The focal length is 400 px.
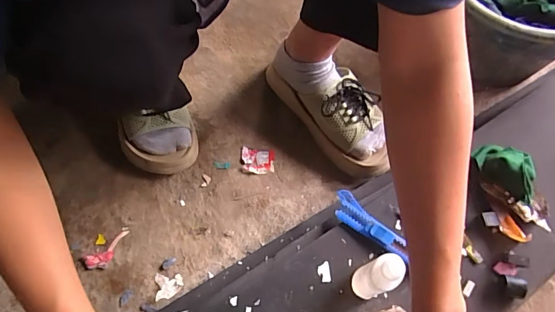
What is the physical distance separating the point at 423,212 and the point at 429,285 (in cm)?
5.8

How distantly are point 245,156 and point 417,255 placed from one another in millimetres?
310

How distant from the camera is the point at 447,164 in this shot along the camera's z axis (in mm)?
307

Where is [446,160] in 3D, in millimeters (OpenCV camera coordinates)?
(127, 3, 307)

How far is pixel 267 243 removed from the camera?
525 millimetres

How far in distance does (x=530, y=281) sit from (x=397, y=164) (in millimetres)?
261

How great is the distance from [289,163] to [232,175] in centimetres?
8.4

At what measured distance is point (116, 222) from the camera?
529 mm

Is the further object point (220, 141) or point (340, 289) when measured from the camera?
point (220, 141)

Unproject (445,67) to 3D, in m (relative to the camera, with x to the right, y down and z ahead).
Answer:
(0.119, -0.063, 0.289)

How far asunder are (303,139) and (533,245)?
0.32 meters

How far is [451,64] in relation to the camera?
0.951ft

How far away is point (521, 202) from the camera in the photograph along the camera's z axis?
50.5cm

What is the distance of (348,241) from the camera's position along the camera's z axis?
0.48 m

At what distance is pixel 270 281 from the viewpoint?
0.46 metres

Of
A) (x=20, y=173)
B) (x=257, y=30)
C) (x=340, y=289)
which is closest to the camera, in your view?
(x=20, y=173)

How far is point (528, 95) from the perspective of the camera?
0.60 m

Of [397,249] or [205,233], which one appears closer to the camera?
[397,249]

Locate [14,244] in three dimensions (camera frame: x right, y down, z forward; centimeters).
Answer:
(-20.5, 6.9, 30.0)

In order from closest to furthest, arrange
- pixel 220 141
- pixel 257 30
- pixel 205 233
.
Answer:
1. pixel 205 233
2. pixel 220 141
3. pixel 257 30

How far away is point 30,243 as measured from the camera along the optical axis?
1.011ft

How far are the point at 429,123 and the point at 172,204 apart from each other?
1.210 ft

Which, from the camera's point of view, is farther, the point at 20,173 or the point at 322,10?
the point at 322,10
